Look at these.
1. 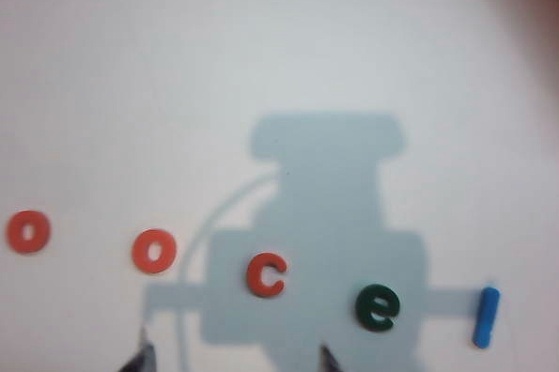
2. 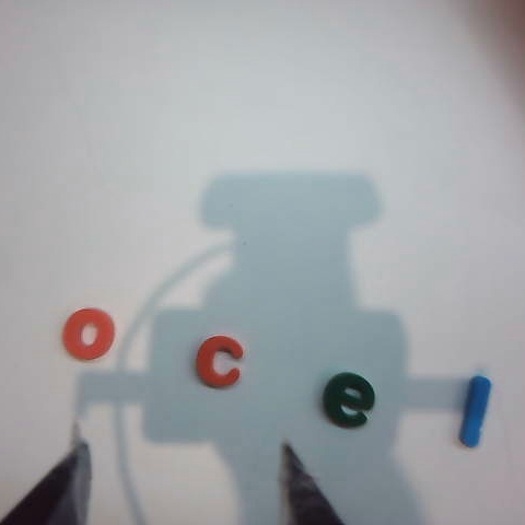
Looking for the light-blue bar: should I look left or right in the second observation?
right

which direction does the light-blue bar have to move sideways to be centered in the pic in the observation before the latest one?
left

